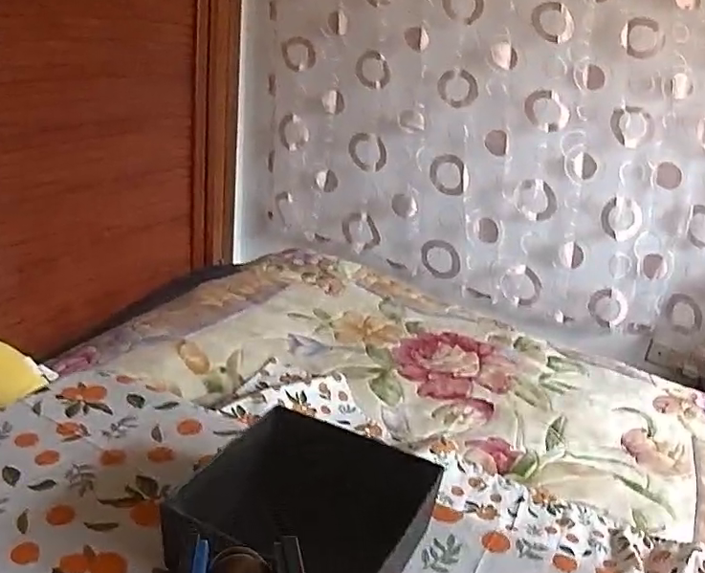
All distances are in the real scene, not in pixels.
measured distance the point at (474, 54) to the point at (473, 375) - 1.30 m.
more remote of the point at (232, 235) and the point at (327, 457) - The point at (232, 235).
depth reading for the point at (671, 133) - 1.76 m.
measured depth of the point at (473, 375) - 1.19 m.
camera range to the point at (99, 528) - 0.34 m.
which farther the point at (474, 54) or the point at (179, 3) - The point at (474, 54).
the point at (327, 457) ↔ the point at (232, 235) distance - 2.27 m.
